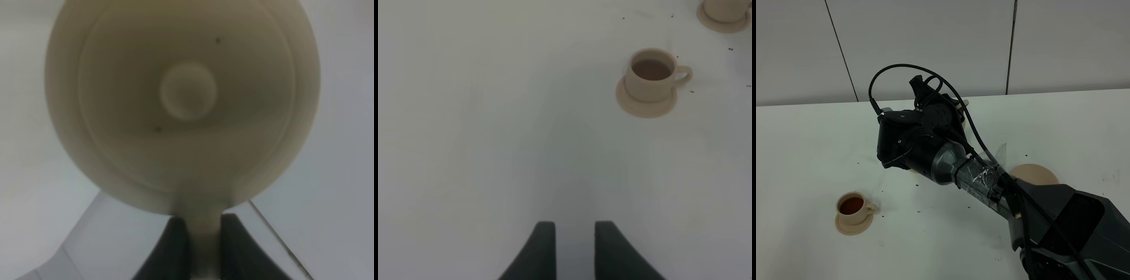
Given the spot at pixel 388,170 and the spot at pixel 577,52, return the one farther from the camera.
Looks like the spot at pixel 577,52.
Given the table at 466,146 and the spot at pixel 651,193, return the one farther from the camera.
Looks like the table at 466,146.
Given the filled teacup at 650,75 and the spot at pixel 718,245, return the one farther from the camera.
Looks like the filled teacup at 650,75.
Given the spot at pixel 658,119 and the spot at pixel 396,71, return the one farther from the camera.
Looks like the spot at pixel 396,71.
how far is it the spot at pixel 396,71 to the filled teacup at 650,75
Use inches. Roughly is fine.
Roughly 7 inches.
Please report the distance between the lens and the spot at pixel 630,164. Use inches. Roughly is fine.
Depth: 6 inches.
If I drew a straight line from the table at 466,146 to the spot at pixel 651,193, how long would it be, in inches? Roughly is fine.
That's roughly 4 inches.
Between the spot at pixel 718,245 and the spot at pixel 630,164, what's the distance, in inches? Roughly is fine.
Straight line: 2 inches.
